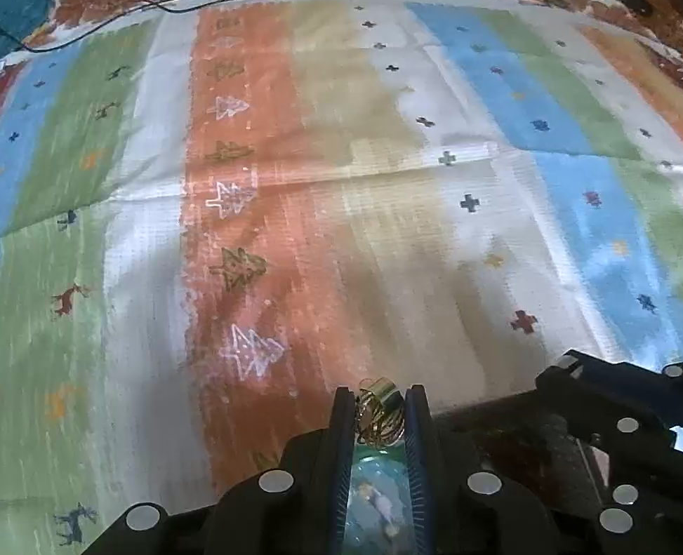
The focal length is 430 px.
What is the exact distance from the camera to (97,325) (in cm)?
26.4

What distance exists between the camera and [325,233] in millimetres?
321

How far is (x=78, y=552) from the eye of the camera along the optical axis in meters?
0.181

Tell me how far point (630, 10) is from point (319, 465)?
1126 millimetres

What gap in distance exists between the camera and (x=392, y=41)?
488mm

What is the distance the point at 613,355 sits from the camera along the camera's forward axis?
10.56 inches

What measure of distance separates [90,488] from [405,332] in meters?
0.227

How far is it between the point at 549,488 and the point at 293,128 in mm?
354

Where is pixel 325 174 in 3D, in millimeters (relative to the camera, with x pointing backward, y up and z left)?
(-351, 85, 14)

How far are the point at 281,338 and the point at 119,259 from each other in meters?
0.140

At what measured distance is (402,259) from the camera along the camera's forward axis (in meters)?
0.311

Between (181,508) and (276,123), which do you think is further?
(276,123)

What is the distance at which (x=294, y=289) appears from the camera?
0.293 metres

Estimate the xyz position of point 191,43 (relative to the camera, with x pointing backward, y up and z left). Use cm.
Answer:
(-46.6, 29.6, 19.5)

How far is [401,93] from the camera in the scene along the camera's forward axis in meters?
0.421

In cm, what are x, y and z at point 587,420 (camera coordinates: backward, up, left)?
(-11.8, -4.6, -7.9)

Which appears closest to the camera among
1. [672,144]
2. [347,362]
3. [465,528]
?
[465,528]

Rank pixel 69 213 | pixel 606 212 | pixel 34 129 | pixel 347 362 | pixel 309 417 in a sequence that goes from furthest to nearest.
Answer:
pixel 34 129 → pixel 606 212 → pixel 69 213 → pixel 347 362 → pixel 309 417

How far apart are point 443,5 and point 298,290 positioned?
56.5 centimetres

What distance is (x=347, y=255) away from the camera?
12.25 inches

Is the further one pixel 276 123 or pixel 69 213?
pixel 276 123

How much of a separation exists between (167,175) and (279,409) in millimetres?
222
